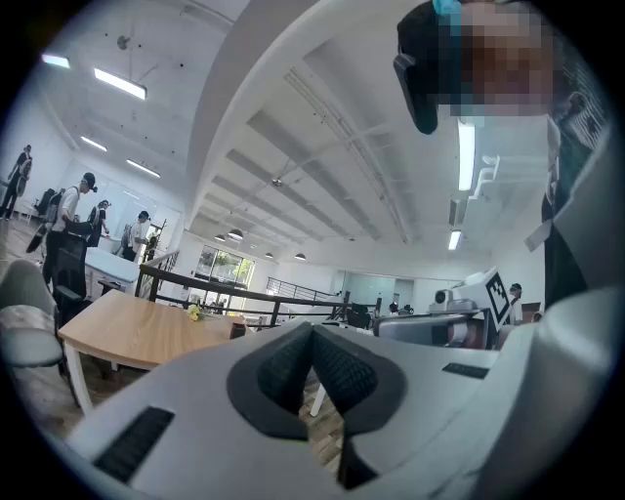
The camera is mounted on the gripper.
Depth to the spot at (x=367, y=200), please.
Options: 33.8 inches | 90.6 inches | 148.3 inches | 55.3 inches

148.3 inches

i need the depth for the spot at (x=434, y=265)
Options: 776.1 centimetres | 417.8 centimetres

417.8 centimetres

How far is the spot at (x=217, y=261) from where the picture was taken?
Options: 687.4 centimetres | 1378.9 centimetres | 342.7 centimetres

687.4 centimetres

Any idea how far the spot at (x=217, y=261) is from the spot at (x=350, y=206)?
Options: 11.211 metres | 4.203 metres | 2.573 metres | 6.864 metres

6.864 metres

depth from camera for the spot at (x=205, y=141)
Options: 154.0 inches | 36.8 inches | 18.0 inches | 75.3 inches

36.8 inches

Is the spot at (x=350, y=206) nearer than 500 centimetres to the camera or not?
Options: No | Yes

Yes

